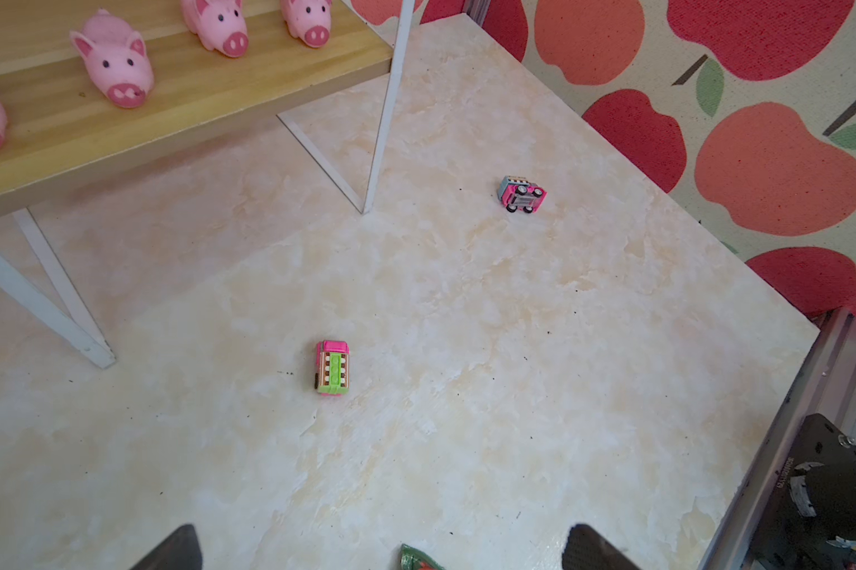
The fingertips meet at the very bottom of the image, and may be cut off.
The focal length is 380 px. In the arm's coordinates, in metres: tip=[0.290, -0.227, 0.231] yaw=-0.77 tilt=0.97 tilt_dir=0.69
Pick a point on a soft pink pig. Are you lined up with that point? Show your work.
Soft pink pig: at (111, 47)
Going straight down, the gripper lands at: (335, 543)
Gap right in the image ≈ -0.138 m
Gap up in the image ≈ 0.214 m
Image right, in the arm's axes = (cos(yaw), sin(yaw)) = (cos(-0.77), sin(-0.77)) = (0.718, -0.696)
Image up, in the arm's axes = (-sin(yaw), cos(yaw)) = (0.696, 0.718)
Move = gap right · image right + gap up · image up = -0.138 · (0.718, -0.696) + 0.214 · (0.696, 0.718) = (0.050, 0.250) m
New position = tip + move = (0.290, -0.227) + (0.050, 0.250) = (0.340, 0.023) m
Distance to move = √(0.050² + 0.250²) = 0.255 m
Lined up (within 0.02 m)? 0.255 ≥ 0.02, so no
